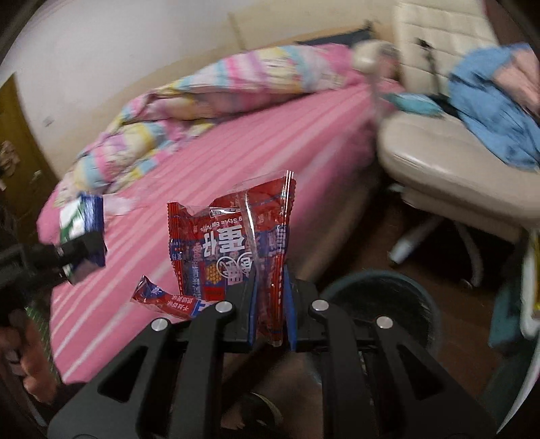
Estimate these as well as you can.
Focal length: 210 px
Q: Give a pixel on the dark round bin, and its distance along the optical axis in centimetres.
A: 381,304, 42.6 centimeters
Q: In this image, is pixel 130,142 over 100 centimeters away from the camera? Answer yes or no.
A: no
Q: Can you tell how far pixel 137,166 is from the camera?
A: 67.6 centimeters
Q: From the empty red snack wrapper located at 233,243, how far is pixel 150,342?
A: 8.5 centimeters
